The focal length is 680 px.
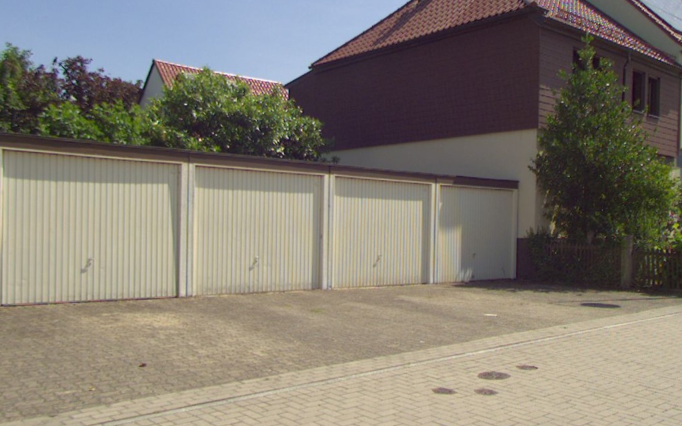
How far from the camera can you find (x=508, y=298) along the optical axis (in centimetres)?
1222

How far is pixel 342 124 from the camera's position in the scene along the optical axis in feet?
73.3

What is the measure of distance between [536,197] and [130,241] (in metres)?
10.1

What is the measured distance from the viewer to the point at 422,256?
14879 mm

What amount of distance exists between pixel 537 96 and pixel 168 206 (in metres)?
9.69

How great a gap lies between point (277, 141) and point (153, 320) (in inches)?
415

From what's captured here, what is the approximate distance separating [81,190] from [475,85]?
36.6 feet

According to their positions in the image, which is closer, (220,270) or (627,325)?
(627,325)

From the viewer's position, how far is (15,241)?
9627 mm

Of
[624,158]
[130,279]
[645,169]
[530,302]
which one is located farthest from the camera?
[645,169]

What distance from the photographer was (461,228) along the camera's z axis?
1572cm

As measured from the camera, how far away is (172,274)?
11144 millimetres

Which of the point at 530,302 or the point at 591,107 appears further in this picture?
the point at 591,107

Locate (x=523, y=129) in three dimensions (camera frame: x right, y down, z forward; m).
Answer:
(4.51, -2.00, 17.01)

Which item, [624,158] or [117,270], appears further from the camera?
[624,158]

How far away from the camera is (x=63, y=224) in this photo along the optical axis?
10.1 m

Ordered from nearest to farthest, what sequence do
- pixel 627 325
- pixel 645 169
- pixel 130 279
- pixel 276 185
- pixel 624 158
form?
pixel 627 325
pixel 130 279
pixel 276 185
pixel 624 158
pixel 645 169

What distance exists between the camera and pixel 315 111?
2357 centimetres

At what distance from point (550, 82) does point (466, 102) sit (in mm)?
2349

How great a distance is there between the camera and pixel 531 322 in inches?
370

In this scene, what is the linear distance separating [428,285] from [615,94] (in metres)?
6.06

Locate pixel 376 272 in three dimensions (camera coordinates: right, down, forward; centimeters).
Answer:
(72, 117, 1404)

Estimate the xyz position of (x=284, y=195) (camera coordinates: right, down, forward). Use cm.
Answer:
(-104, -30, 1260)
